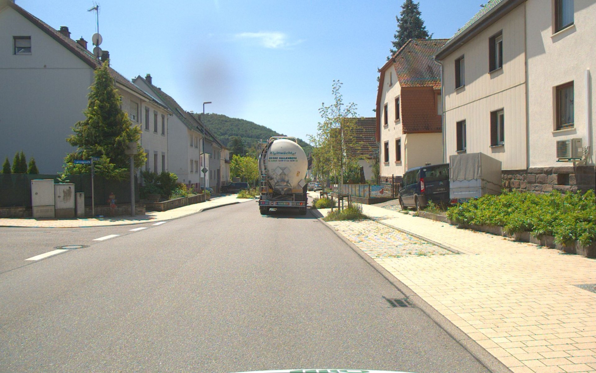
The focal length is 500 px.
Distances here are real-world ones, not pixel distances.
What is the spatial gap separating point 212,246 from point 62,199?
10.9m

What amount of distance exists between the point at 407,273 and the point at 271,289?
251 cm

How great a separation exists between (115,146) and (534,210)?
17.7 m

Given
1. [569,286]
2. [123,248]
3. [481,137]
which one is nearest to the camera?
[569,286]

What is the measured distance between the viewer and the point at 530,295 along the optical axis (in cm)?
654

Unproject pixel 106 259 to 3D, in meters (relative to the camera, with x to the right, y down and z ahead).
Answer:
(-3.94, 1.46, 10.07)

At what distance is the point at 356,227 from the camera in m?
17.2

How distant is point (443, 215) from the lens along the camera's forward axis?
58.8ft

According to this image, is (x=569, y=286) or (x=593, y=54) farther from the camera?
(x=593, y=54)

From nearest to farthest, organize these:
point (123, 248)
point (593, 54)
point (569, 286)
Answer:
1. point (569, 286)
2. point (123, 248)
3. point (593, 54)

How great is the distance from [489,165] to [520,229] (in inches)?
253

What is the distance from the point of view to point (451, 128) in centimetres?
2446

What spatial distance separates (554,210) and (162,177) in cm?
2851

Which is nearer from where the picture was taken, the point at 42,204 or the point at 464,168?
the point at 464,168

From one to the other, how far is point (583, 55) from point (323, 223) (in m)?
10.7

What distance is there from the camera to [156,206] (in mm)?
27991

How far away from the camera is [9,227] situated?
1728 centimetres

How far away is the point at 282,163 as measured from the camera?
24452 mm

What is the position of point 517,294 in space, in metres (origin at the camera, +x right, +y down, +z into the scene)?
(2.82, 1.39, 6.57)

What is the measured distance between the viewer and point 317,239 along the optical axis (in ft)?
46.2

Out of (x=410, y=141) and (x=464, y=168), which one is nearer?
(x=464, y=168)

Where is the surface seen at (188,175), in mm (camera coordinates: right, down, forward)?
(-12176, -856, 53209)

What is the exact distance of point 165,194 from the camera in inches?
1382
